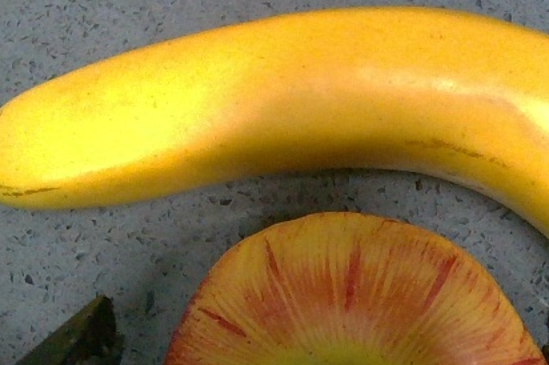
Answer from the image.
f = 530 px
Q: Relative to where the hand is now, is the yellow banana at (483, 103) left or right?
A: right
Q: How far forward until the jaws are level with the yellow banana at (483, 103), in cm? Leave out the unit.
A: 3.1
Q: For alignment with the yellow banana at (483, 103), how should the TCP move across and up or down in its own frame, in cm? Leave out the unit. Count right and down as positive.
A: [3.6, -2.8]
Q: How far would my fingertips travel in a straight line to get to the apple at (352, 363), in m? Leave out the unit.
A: 0.024
